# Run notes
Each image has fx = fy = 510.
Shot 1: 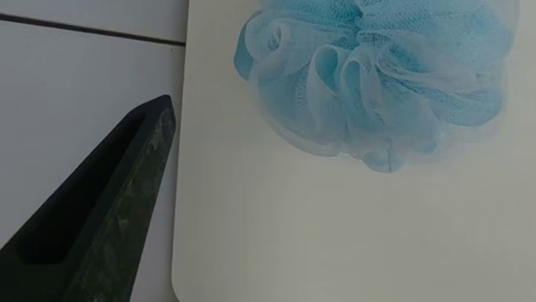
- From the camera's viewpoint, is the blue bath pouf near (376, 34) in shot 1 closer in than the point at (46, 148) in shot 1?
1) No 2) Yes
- 2) Yes
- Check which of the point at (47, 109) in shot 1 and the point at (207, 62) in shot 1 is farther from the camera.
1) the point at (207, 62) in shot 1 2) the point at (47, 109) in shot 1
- 1) the point at (207, 62) in shot 1
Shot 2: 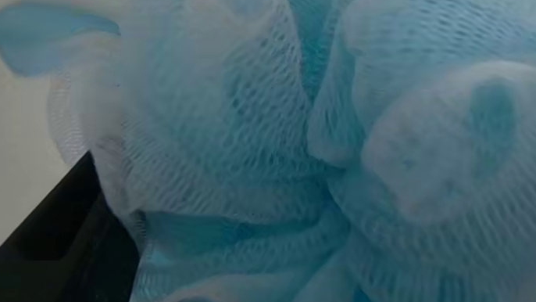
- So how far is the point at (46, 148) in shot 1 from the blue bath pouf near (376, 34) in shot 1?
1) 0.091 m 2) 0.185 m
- 2) 0.185 m
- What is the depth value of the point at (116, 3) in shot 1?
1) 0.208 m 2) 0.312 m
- 2) 0.312 m
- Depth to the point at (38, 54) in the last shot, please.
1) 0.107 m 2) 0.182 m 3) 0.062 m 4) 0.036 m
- 2) 0.182 m
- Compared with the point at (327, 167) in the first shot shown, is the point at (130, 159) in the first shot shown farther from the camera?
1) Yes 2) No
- 2) No
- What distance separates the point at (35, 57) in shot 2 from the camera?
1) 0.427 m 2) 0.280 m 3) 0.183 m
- 3) 0.183 m
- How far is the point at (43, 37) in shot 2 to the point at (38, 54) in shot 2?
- 0.007 m
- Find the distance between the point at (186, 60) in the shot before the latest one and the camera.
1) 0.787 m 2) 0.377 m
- 2) 0.377 m
